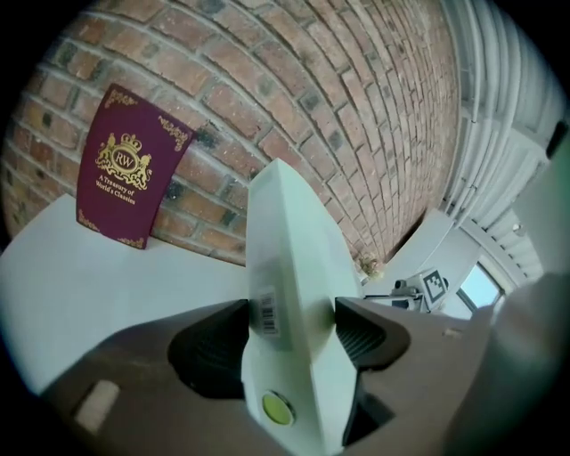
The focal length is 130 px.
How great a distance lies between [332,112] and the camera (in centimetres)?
21.9

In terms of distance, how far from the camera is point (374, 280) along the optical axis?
2.094ft

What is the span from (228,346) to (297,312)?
4.3cm

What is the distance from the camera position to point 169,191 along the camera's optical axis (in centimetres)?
18.9

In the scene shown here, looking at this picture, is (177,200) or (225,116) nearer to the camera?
(225,116)

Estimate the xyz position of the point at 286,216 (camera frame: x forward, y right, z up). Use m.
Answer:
(0.100, -0.001, 0.011)

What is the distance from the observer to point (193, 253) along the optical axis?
27.1cm

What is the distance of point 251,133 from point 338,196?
0.945 ft

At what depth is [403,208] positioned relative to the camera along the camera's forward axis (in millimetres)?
669

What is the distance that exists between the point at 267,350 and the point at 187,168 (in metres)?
0.27

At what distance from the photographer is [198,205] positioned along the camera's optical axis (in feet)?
0.75

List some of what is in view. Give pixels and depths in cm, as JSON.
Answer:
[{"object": "barcode sticker", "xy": [265, 309], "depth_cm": 7.7}]

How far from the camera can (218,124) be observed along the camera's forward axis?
6.56 inches

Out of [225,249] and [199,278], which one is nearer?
[199,278]

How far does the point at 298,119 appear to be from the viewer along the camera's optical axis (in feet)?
0.69

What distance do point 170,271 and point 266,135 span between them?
0.31m

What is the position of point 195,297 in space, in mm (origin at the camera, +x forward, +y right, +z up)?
(215, -178, -128)

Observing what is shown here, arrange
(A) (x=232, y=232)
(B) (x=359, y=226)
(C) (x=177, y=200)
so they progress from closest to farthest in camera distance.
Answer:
1. (C) (x=177, y=200)
2. (A) (x=232, y=232)
3. (B) (x=359, y=226)
